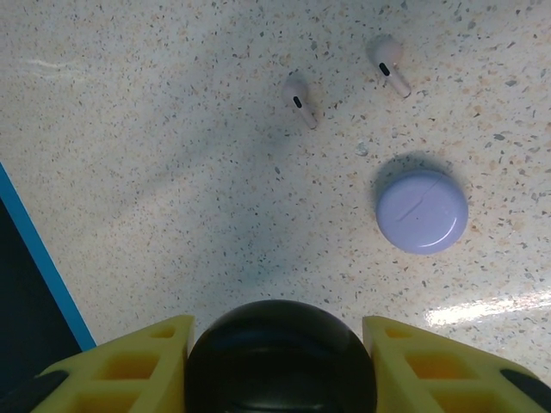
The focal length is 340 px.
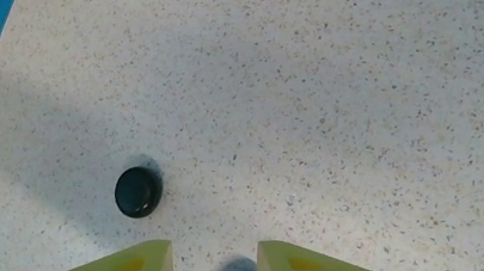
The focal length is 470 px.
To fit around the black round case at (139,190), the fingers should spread 1.8 inches.
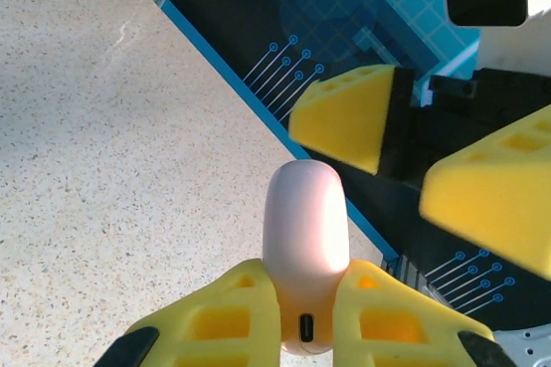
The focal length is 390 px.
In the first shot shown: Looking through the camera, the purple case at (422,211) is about 7.3 inches away.
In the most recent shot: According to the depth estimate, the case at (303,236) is 3.2 inches from the camera.
